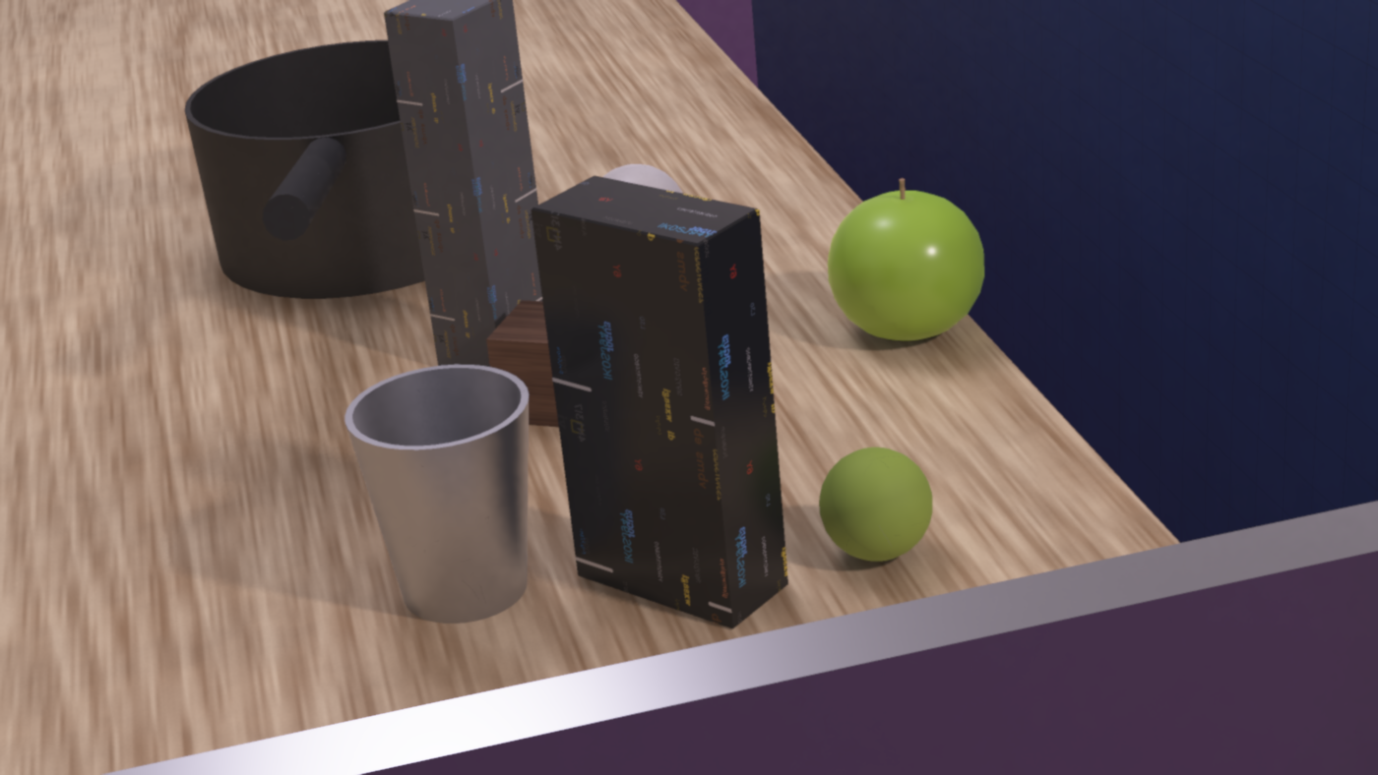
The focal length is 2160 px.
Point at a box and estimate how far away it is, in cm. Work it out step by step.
Location: (467, 165)
Edges: (411, 188), (534, 172)
Size in pixels = √((534 - 411)² + (188 - 172)²) = 124 px
Actual size ≈ 6.1 cm
Depth = focal length · actual size / size in pixels = 2160 · 6.1 / 124 = 106.3 cm
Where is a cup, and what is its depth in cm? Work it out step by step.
Location: (449, 488)
Edges: (436, 366), (436, 622)
Size in pixels = 622 - 366 = 256 px
Actual size ≈ 10.6 cm
Depth = focal length · actual size / size in pixels = 2160 · 10.6 / 256 = 89.4 cm
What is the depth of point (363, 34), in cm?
164.6
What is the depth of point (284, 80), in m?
1.30
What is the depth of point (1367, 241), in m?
1.33
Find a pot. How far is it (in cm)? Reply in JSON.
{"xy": [363, 164], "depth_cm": 116.6}
